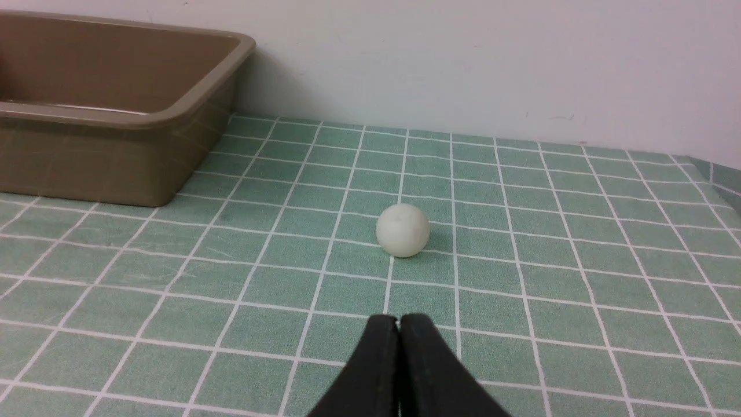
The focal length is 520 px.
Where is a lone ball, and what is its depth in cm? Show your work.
Pixel: (403, 230)
Opposite edges: (383, 210), (422, 249)
Size in the image = sqrt((422 - 383)**2 + (249 - 210)**2) = 55 px
Actual size ~ 4.1 cm
Distance = focal length * actual size / size in the image = 520 * 4.1 / 55 = 38.8 cm
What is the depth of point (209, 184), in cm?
46.8
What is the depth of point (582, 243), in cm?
43.6
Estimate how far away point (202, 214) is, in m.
0.43
